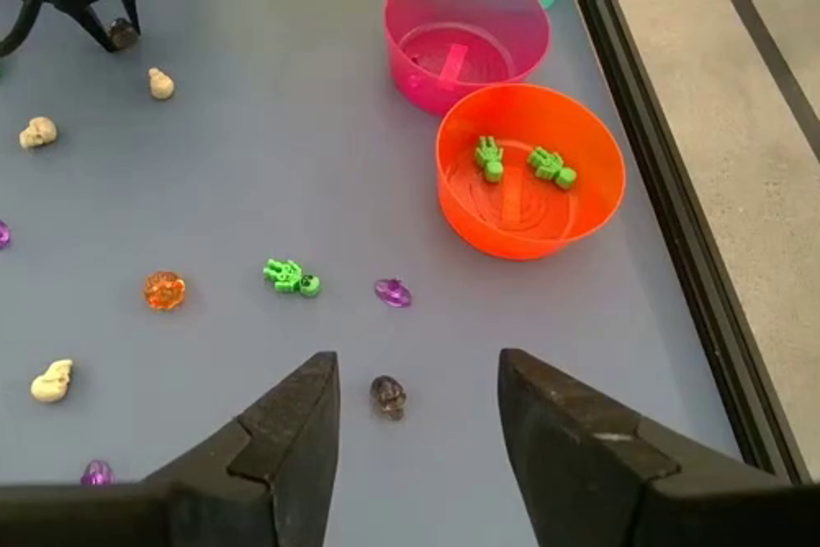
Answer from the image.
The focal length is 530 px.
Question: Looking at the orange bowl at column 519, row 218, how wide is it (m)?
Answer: Best guess: 0.115 meters.

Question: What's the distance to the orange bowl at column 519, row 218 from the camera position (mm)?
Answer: Looks like 356 millimeters.

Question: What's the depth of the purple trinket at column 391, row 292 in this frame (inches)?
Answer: Depth: 13.0 inches.

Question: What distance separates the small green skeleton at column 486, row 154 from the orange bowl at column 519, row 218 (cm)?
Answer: They're about 4.9 centimeters apart.

